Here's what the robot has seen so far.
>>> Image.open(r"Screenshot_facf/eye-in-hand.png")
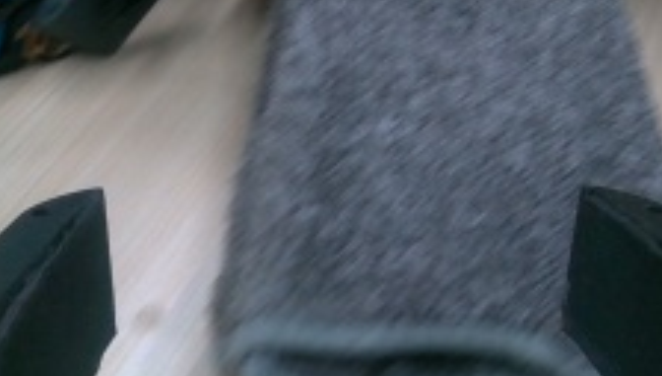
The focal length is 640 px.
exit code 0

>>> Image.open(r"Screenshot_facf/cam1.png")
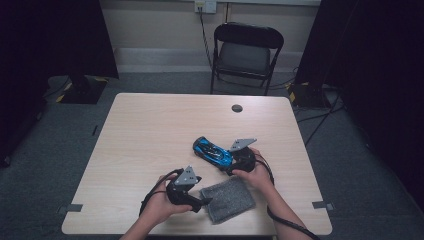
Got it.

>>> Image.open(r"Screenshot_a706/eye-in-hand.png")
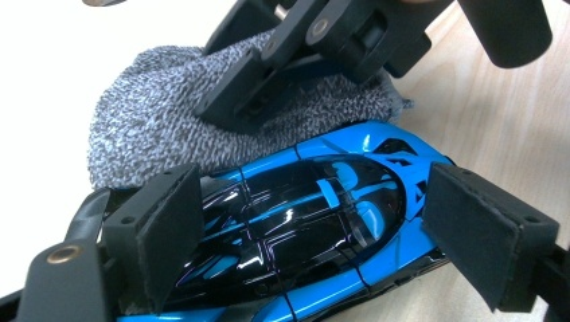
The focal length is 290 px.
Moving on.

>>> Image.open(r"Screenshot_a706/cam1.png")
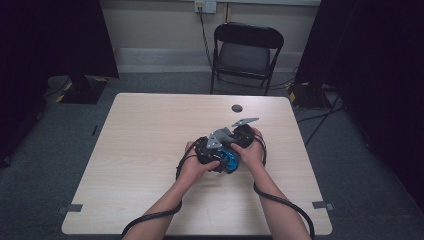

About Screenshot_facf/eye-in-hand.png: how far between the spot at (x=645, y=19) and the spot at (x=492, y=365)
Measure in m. 0.161
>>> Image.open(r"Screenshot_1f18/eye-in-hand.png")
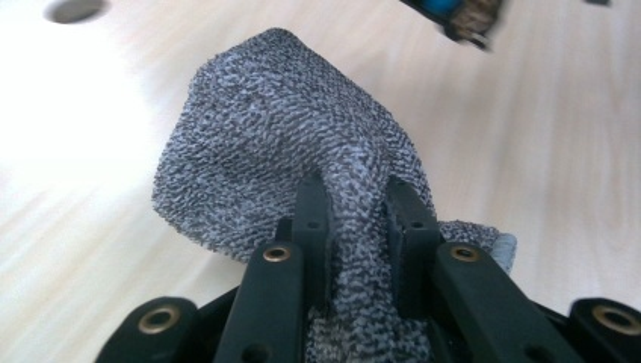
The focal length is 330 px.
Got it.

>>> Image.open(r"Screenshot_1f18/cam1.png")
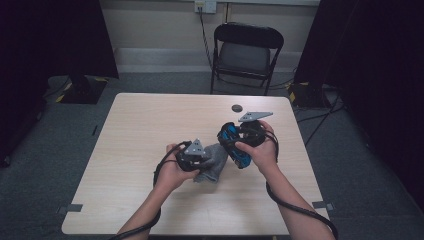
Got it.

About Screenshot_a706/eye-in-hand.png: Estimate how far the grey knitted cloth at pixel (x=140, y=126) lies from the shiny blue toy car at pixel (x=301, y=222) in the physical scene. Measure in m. 0.076
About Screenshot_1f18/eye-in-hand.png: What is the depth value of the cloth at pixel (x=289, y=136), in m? 0.095
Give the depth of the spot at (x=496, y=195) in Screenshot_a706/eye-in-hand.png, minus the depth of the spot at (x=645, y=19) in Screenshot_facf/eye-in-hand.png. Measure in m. -0.167
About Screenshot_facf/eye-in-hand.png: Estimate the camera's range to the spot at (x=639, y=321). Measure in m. 0.084
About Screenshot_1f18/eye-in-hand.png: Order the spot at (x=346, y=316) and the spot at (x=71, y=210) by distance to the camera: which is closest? spot at (x=346, y=316)
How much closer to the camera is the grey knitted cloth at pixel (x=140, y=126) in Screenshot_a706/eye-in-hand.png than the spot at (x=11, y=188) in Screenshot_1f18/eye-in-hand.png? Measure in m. 0.075
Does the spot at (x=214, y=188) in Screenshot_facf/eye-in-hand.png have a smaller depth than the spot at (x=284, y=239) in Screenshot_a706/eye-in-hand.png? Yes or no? No.
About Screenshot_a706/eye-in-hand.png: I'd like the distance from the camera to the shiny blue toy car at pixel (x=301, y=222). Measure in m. 0.100
